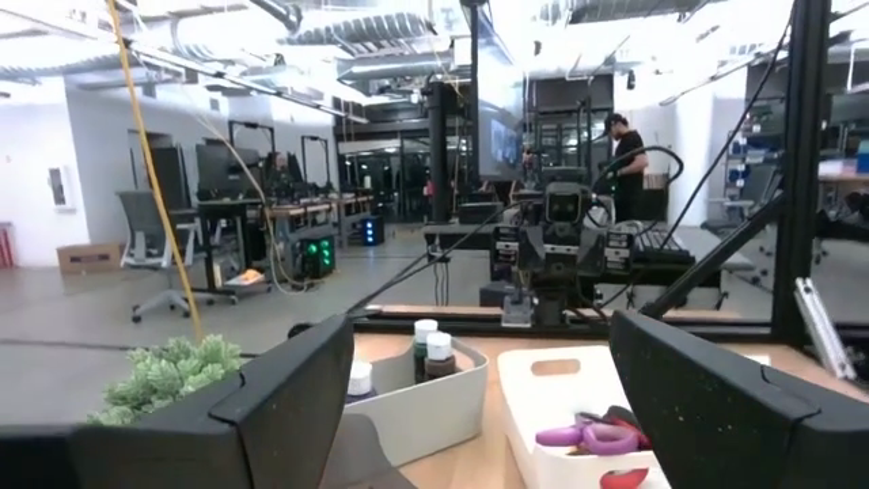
(1) Going 69 centimetres along the direction the fingers point: short of the white cap near x=439, y=345 still? (yes/no)
Solution: no
(2) Sideways, where's the white cap near x=439, y=345 compared to the fingertips? I need it in cm. Positive means right.
Solution: -1.0
